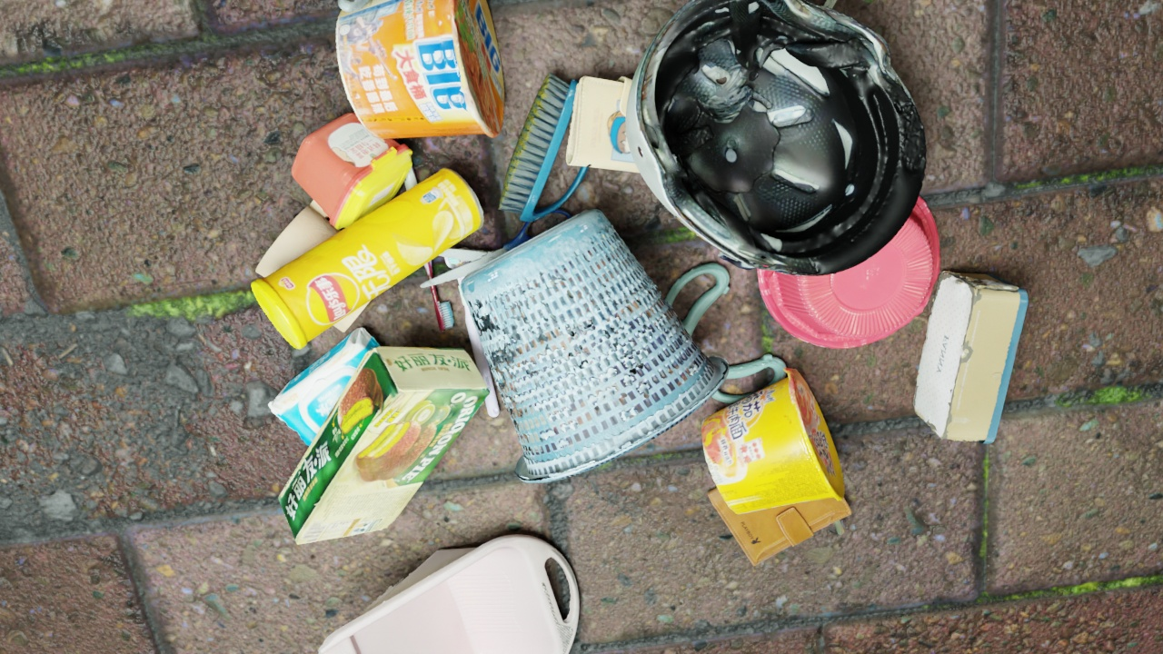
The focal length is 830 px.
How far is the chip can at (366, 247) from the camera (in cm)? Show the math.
Edge pixels: (268, 319), (469, 186)
Physical size parallel to the image plane ≈ 22.4 cm
Size in pixels = √((469 − 268)² + (319 − 186)²) = 241 px
Depth = focal length × physical size ÷ size in pixels = 830 × 22.4 ÷ 241 = 77.1 cm
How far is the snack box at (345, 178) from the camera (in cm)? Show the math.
Edge pixels: (324, 214), (406, 146)
Physical size parallel to the image plane ≈ 10.2 cm
Size in pixels = √((406 − 324)² + (214 − 146)²) = 107 px
Depth = focal length × physical size ÷ size in pixels = 830 × 10.2 ÷ 107 = 79.1 cm
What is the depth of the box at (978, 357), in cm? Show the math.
Edge pixels: (986, 274), (946, 439)
Physical size parallel to the image plane ≈ 17.6 cm
Size in pixels = √((986 − 946)² + (439 − 274)²) = 170 px
Depth = focal length × physical size ÷ size in pixels = 830 × 17.6 ÷ 170 = 85.9 cm
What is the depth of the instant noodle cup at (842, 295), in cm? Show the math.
Edge pixels: (769, 313), (939, 236)
Physical size parallel to the image plane ≈ 18.9 cm
Size in pixels = √((939 − 769)² + (313 − 236)²) = 187 px
Depth = focal length × physical size ÷ size in pixels = 830 × 18.9 ÷ 187 = 83.9 cm
